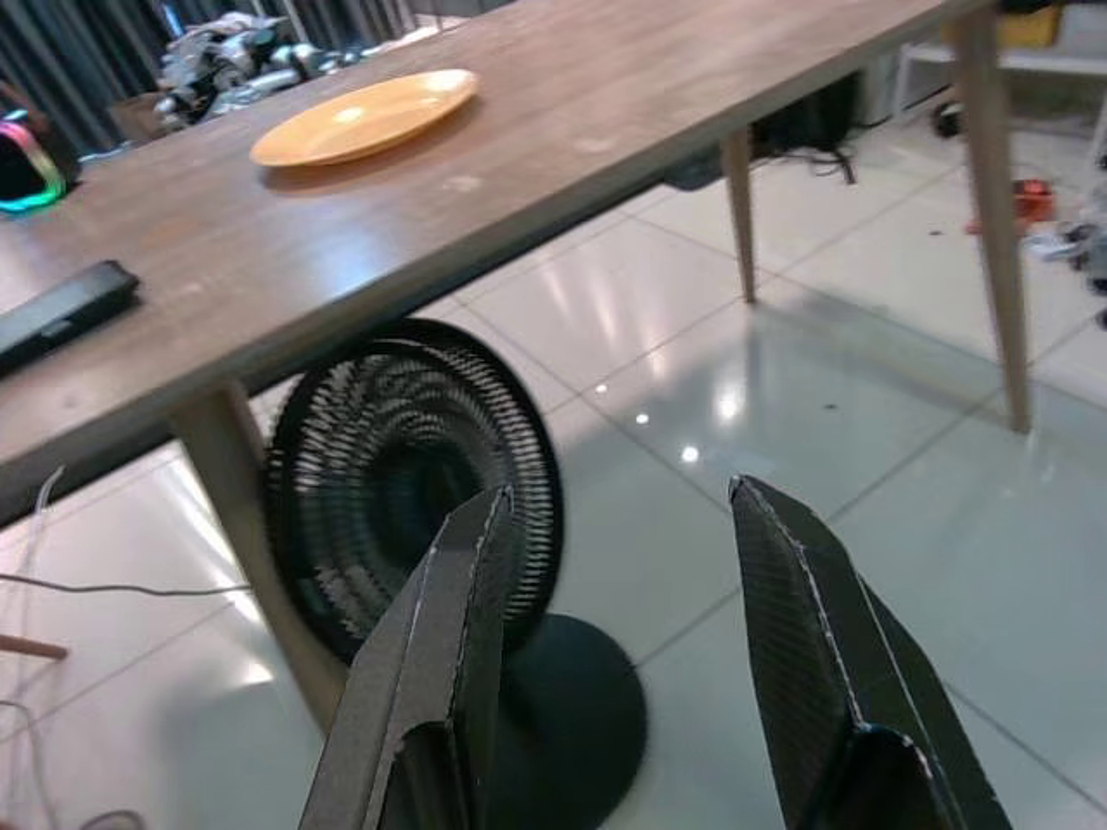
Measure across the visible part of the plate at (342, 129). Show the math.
Real span ~ 20.9 cm
Opposite edges: (254, 160), (476, 83)
Span in the image = sqrt((476 - 254)**2 + (160 - 83)**2) = 235 px
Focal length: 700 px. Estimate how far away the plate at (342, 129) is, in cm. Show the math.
Depth = focal length * real span / span in the image = 700 * 20.9 / 235 = 62.3 cm
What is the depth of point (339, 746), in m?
0.065
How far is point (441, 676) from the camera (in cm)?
7.0
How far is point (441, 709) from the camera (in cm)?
6.6
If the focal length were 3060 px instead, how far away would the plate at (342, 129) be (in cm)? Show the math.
Depth = focal length * real span / span in the image = 3060 * 20.9 / 235 = 272.1 cm
